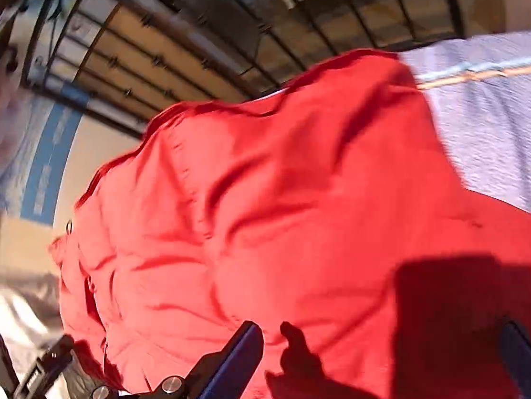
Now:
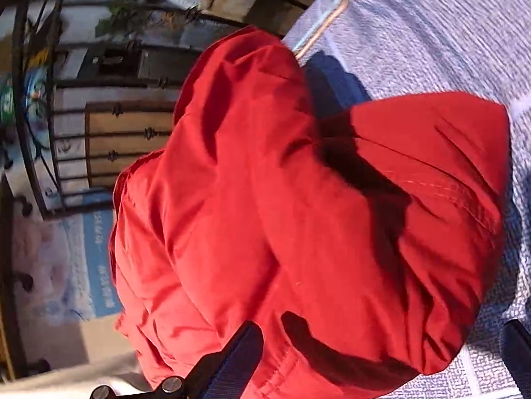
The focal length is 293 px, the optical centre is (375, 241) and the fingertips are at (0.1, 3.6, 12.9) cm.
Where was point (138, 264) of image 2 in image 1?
[148, 214]
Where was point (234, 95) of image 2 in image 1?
[378, 118]
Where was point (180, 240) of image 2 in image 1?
[256, 227]
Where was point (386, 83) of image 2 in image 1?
[472, 172]
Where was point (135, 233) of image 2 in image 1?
[162, 179]
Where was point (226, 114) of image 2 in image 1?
[365, 131]
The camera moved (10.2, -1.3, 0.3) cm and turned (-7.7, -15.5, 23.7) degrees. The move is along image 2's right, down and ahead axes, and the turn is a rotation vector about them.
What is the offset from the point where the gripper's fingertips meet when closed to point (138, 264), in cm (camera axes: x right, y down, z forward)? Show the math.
Same point in image 1: (148, 214)
Lens distortion: too large to triangulate
Estimated depth ≈ 19.8 cm
Right of the camera ≈ -21.4 cm
Down from the camera ≈ 2.1 cm
Offset = (right, down, depth) - fingertips = (-21.4, 2.1, 19.8) - (0.1, 3.6, 12.9) = (-21.5, -1.5, 6.9) cm
Between the fingers? no
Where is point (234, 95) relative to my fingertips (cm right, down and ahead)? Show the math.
Same point in image 1: (378, 118)
Lens distortion: too large to triangulate
Estimated depth ≈ 16.8 cm
Right of the camera ≈ -9.8 cm
Down from the camera ≈ -10.1 cm
Offset = (right, down, depth) - fingertips = (-9.8, -10.1, 16.8) - (0.1, 3.6, 12.9) = (-9.9, -13.7, 3.9) cm
Between the fingers? no
